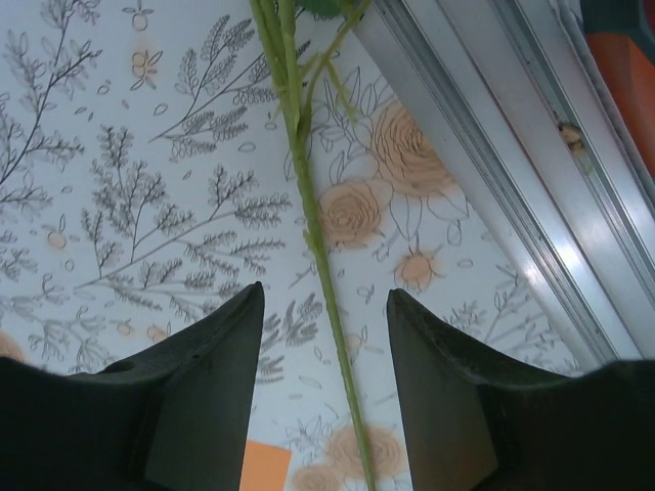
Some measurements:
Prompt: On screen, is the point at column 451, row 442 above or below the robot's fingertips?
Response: below

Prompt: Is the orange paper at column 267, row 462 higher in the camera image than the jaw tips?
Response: no

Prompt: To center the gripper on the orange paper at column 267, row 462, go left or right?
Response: left

